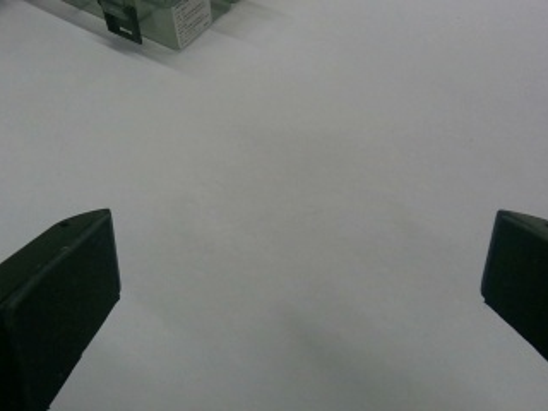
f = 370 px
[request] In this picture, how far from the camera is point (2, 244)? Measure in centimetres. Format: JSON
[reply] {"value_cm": 17.2}
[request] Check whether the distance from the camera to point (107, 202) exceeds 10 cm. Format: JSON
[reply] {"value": true}
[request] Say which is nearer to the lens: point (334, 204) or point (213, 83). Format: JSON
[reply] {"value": "point (334, 204)"}
